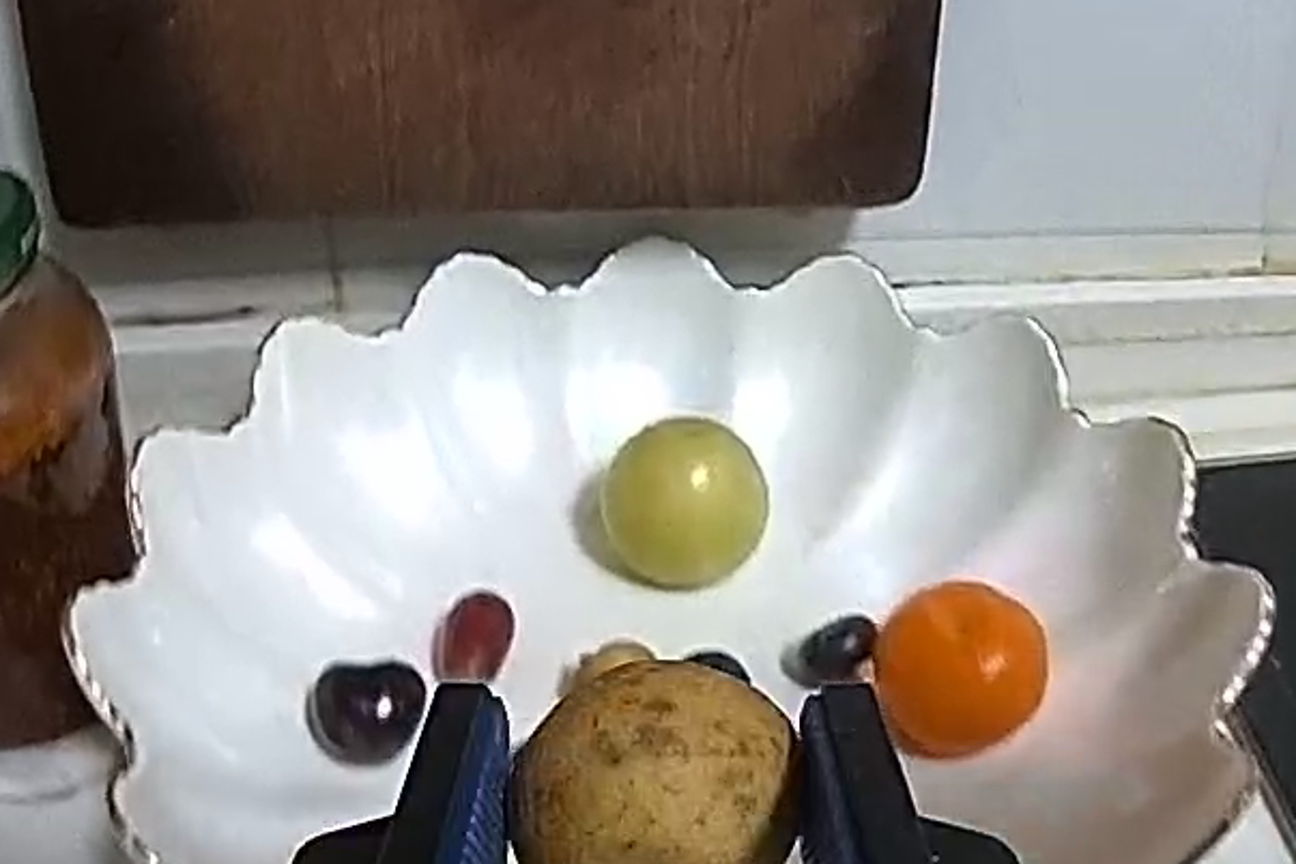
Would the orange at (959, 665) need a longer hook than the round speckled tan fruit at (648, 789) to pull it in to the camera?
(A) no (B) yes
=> (B) yes
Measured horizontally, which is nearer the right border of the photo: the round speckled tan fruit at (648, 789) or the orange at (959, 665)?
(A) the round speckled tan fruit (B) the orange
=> (B) the orange
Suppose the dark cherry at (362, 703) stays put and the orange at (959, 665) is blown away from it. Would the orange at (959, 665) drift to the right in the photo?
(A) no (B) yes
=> (B) yes
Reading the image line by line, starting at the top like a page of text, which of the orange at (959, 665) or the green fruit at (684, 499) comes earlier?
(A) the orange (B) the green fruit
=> (B) the green fruit
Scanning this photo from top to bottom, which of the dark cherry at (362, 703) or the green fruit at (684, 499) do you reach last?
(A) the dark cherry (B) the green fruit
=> (A) the dark cherry
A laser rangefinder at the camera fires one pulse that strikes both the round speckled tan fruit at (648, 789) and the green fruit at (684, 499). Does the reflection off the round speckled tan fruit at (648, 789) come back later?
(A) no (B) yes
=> (A) no
